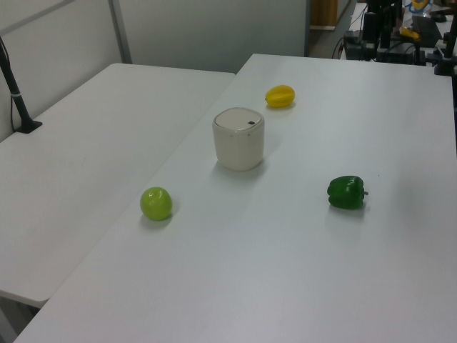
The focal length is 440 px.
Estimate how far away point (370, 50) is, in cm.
98.5
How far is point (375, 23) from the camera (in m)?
0.940
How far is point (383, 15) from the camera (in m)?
0.970
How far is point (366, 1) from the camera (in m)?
0.968
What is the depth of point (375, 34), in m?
0.955
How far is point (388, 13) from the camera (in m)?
0.986
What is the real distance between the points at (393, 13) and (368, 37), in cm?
13.2
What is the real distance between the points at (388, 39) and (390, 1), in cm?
12.2
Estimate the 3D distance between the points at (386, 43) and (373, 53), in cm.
9.8
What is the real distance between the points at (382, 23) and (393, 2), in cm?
4.8
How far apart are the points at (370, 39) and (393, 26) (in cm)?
13.6
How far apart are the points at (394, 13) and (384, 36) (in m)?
0.053
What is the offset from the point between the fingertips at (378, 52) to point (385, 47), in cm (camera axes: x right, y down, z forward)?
2.7, -2.0, 2.8
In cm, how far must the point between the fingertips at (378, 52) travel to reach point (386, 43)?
4.5
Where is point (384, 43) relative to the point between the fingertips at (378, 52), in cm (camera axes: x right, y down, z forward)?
2.4, -2.9, 2.4
